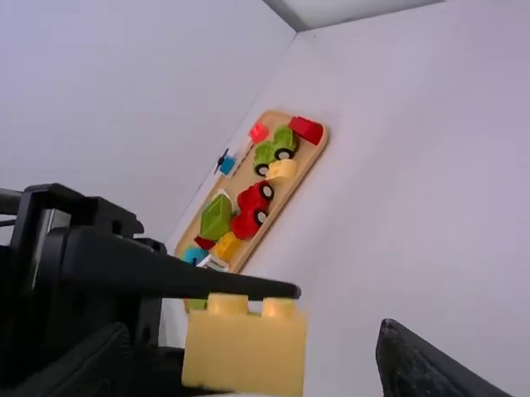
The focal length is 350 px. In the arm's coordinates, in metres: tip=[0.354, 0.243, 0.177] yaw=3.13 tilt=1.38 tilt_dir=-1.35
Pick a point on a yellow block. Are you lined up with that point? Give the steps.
Yellow block: pixel (244, 355)
Where the gripper would land if lowered straight down: (252, 340)
Offset right in the picture: about 0.000 m
Offset up in the picture: about -0.005 m
Picture right, in the arm's axes = (cos(yaw), sin(yaw)) = (cos(3.13), sin(3.13)) = (-1.000, 0.012)
Picture up, in the arm's axes = (-sin(yaw), cos(yaw)) = (-0.012, -1.000)
Move = offset right * picture right + offset up * picture up = 0.000 * (-1.000, 0.012) + (-0.005) * (-0.012, -1.000) = (0.000, 0.005) m
Target = tip + move = (0.354, 0.243) + (0.000, 0.005) = (0.354, 0.248) m
Length of the move = sqrt(0.000^2 + 0.005^2) = 0.005 m
Lined up (within 0.02 m)? 0.005 < 0.02, so yes
